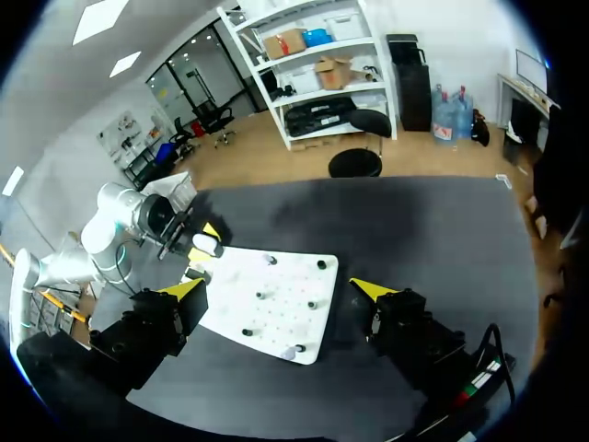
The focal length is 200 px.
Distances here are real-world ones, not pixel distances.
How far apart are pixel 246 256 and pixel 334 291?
167mm

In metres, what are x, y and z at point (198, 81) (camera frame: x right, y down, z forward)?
(-1.890, -2.951, 3.276)

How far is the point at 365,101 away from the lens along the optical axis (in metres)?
1.56

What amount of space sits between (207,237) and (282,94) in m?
1.86

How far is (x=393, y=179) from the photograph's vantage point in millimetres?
333

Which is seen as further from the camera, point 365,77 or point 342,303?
point 365,77

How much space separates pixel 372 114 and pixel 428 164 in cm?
78.7

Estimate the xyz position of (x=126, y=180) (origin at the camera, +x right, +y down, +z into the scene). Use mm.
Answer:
(-3235, -711, 3008)

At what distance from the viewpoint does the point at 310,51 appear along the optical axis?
1.18 metres

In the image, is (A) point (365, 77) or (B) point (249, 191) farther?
(A) point (365, 77)

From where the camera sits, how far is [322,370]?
0.586 ft

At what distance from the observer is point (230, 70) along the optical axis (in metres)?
3.15

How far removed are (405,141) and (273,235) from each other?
1.83 meters

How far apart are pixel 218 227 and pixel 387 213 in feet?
1.17

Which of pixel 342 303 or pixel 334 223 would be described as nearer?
pixel 342 303

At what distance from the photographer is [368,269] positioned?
248mm

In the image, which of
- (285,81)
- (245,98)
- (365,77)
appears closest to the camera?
(365,77)

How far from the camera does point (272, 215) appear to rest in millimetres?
394

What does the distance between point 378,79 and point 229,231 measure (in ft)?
5.89

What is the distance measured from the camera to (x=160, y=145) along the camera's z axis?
3766 millimetres

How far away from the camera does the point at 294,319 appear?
0.23 m

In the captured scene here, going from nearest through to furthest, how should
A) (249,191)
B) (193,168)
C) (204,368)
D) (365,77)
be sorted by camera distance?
(204,368)
(249,191)
(365,77)
(193,168)

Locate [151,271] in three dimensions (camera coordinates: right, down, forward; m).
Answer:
(-0.363, 0.156, 0.430)
